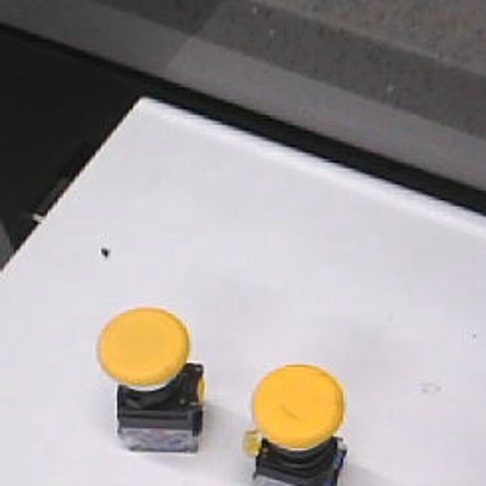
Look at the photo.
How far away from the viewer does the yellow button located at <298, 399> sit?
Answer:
Approximately 389 millimetres.
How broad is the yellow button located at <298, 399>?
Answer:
Approximately 36 millimetres.
